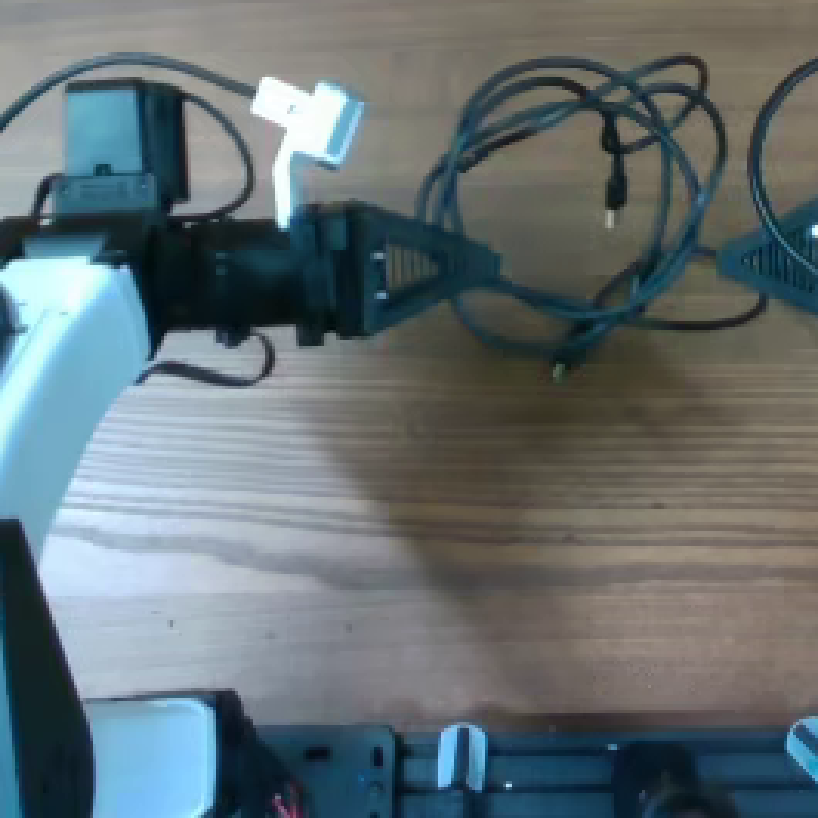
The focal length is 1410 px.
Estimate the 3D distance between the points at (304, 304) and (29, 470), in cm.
20.0
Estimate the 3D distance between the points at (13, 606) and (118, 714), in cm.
17.9
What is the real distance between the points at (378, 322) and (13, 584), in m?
0.30
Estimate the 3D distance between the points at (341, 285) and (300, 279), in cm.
3.3
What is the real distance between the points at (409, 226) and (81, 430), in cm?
21.4
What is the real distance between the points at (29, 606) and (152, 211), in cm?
23.8
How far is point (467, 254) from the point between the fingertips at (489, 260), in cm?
1.4
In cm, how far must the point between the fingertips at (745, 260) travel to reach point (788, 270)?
3.4
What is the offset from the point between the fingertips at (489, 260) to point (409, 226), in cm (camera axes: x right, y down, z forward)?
-3.9, -1.7, -2.1
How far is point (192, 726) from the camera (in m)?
0.66
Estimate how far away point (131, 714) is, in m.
0.60
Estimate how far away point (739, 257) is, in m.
0.73
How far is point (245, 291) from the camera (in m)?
0.70
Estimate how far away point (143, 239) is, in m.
0.62
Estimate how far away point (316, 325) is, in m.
0.68
